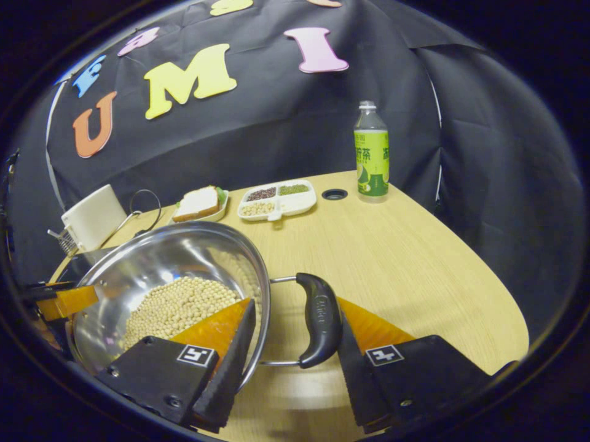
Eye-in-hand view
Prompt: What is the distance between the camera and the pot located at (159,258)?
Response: 225 mm.

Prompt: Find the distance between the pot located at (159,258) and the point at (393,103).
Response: 841 mm.

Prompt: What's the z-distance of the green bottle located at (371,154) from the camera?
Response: 308 mm.

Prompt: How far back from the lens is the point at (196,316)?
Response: 169 mm.

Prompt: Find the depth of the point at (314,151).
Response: 617 mm.

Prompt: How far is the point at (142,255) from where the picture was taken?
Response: 216 mm.

